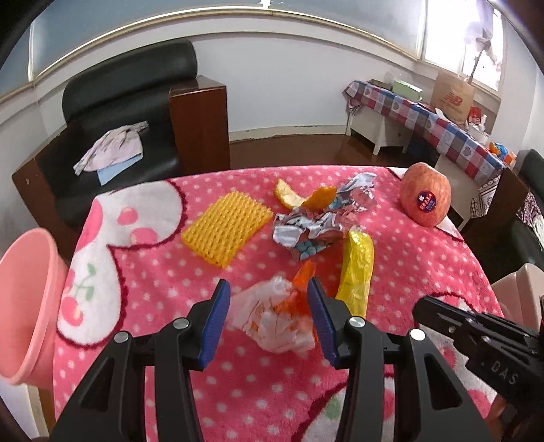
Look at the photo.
the surface at column 181, row 346 distance from lens	6.4 cm
the surface at column 248, row 152 z distance from camera	135.9 cm
the surface at column 236, row 57 depth estimate	101.8 cm
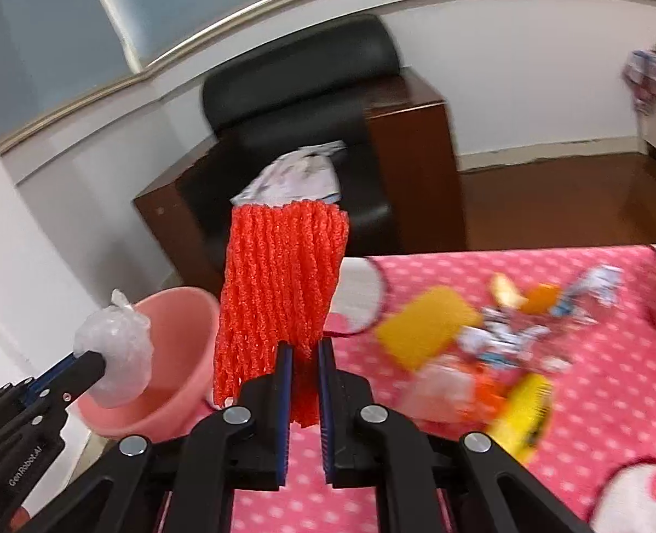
the surface at column 400, row 15 distance from lens	105.3 cm
the surface at column 179, row 14 z distance from camera	111.0 cm
the surface at column 576, row 160 depth estimate	124.2 cm
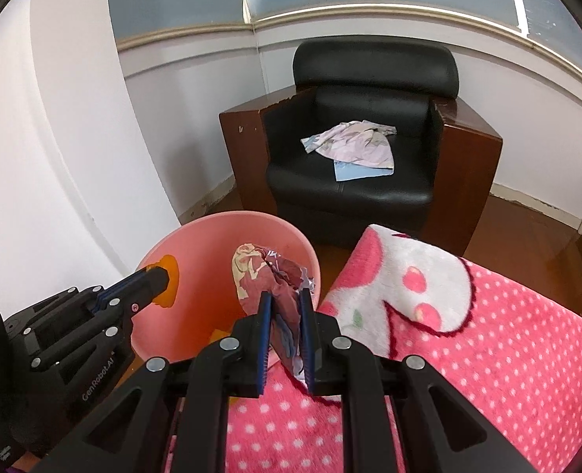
the surface at column 404, row 258 distance from lens	25.9 cm
the surface at column 400, row 281 z distance from camera	24.1 cm
the surface at column 435, row 75 depth estimate	74.9 cm
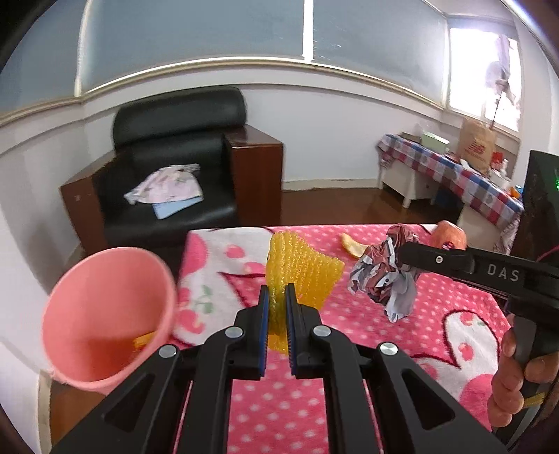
the surface at column 175, row 191 distance from lens	77.0 cm
the surface at column 271, row 90 z distance from camera	118.3 cm
the surface at column 415, row 188 depth estimate	148.3 cm
